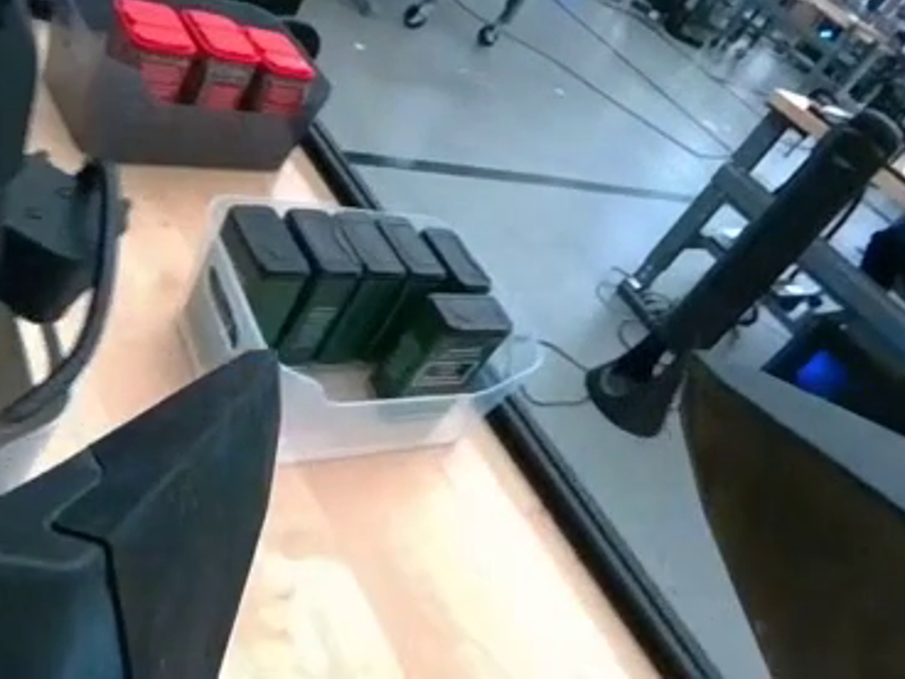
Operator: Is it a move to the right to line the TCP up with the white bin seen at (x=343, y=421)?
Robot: nope
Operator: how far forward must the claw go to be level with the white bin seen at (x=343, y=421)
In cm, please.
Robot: The white bin seen at (x=343, y=421) is 27.4 cm ahead.
